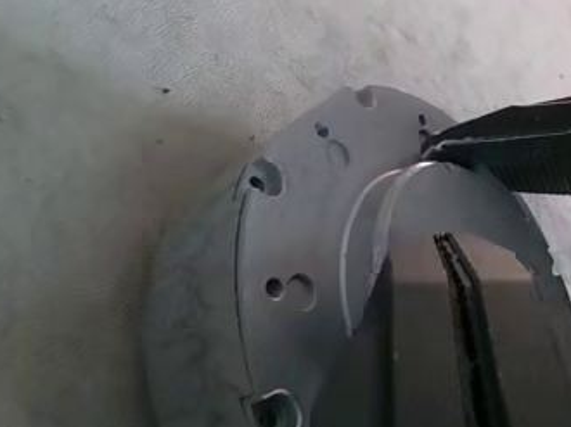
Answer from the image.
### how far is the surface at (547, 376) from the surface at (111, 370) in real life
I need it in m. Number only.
0.070

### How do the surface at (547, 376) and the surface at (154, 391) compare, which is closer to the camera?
surface at (547, 376)

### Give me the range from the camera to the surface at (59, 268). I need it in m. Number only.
0.111

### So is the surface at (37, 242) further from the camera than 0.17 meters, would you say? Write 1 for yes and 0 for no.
0

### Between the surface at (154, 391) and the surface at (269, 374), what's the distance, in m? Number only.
0.020

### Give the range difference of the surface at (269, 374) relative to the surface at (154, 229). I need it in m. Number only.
-0.029

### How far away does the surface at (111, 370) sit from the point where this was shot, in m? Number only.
0.109

